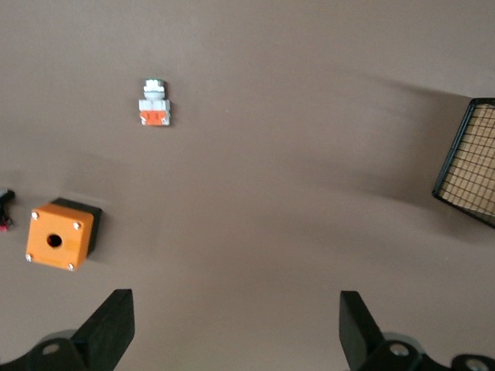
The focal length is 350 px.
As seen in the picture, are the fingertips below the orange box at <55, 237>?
yes
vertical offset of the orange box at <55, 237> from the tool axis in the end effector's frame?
5.3 cm down
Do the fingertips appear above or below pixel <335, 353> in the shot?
above
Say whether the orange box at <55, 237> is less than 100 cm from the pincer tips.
yes
